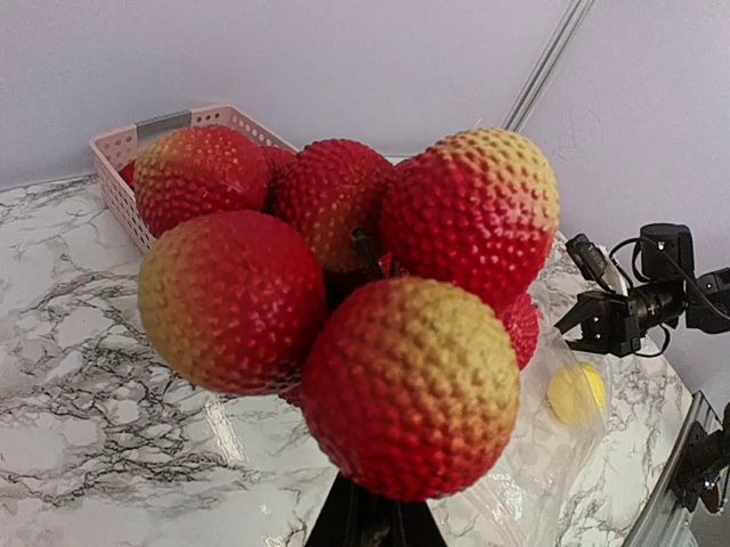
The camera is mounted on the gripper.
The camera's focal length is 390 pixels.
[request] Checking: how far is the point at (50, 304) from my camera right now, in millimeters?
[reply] Roughly 281 mm
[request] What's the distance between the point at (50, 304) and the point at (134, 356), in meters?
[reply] Roughly 0.110 m
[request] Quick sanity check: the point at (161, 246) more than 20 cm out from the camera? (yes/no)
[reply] No
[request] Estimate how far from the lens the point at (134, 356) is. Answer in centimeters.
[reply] Roughly 28.9 cm
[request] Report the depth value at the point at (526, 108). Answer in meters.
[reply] Roughly 0.790 m
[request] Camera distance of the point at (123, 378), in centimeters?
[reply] Roughly 27.2 cm
